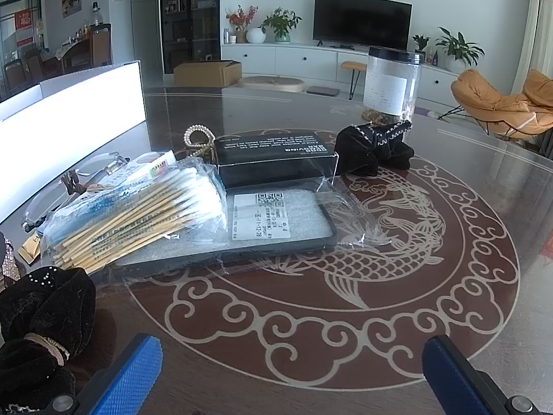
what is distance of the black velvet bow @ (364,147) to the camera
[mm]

It's roughly 277 millimeters from the lens.

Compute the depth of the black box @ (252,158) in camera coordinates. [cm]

That's 24.8 centimeters.

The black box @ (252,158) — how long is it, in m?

Looks like 0.102 meters.

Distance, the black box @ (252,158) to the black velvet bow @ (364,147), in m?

Roughly 0.107 meters in a straight line.

